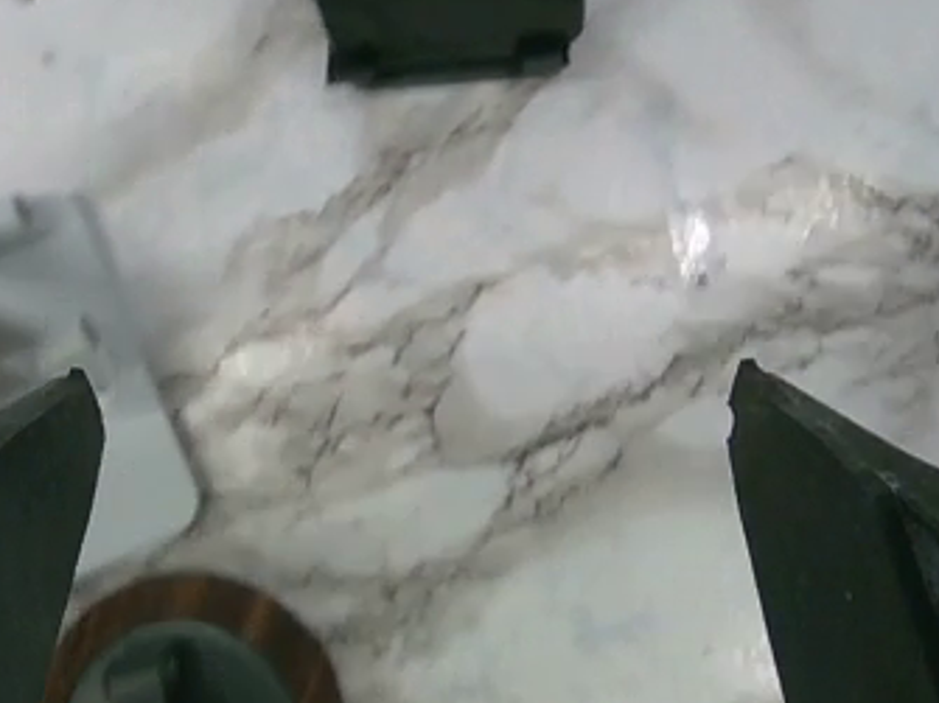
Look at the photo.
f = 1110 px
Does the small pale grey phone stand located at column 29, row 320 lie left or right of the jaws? In the photo, the small pale grey phone stand located at column 29, row 320 is found to the left of the gripper.
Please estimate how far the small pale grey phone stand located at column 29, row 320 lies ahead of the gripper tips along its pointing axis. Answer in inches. In the pointing direction, the distance still to close between the jaws and the small pale grey phone stand located at column 29, row 320 is 3.1 inches.
